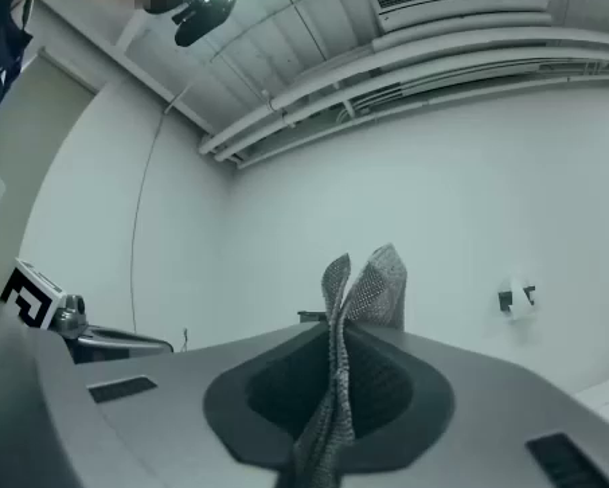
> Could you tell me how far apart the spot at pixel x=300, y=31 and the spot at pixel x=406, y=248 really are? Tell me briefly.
About 1857 mm apart.
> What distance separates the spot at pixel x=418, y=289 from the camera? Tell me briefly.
Roughly 1083 mm from the viewpoint.
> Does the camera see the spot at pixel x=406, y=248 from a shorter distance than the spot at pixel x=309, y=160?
Yes
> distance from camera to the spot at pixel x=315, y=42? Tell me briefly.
1214 mm or so.
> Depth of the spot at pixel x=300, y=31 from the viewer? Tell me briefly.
1134 mm from the camera.
